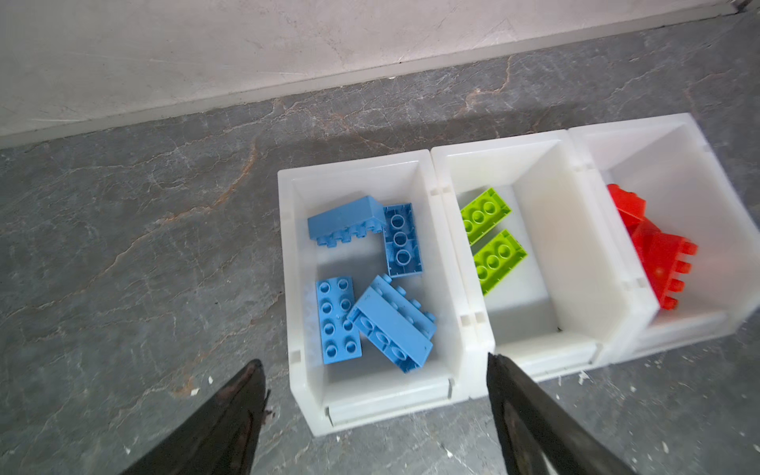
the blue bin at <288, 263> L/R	Left
